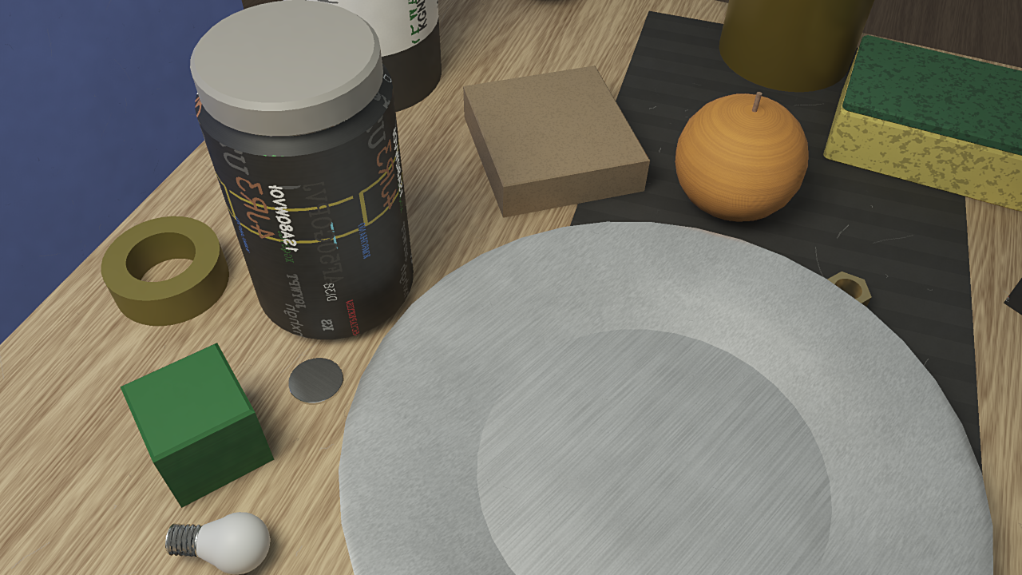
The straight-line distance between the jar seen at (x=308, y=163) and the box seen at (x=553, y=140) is 0.177 m.
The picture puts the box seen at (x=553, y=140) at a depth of 0.452 m.
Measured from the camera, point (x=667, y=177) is 0.470 m away.
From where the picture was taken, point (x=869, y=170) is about 0.475 m away.
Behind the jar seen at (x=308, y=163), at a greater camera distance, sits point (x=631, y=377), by 0.070 m.
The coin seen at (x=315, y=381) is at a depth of 0.377 m.
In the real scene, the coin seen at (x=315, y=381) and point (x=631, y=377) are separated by 0.141 m, point to point.
